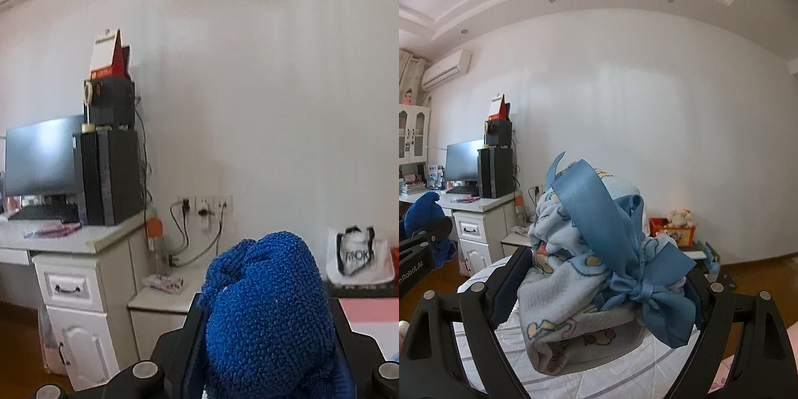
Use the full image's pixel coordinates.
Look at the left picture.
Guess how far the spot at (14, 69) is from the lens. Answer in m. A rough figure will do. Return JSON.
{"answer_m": 1.9}

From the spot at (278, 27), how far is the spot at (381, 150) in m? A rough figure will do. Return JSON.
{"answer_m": 0.8}

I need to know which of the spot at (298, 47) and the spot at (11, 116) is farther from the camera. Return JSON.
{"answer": "spot at (11, 116)"}

